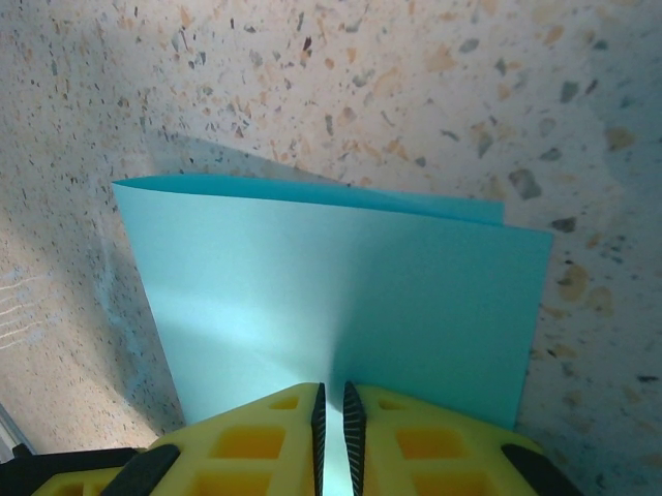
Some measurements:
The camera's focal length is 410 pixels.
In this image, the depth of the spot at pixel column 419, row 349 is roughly 76 mm.
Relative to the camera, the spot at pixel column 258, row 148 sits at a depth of 88 mm.
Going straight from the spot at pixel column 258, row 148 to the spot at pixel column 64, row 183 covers 115 mm.
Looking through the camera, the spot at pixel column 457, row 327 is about 69 mm away.
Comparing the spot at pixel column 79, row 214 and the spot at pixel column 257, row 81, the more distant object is the spot at pixel column 79, row 214.
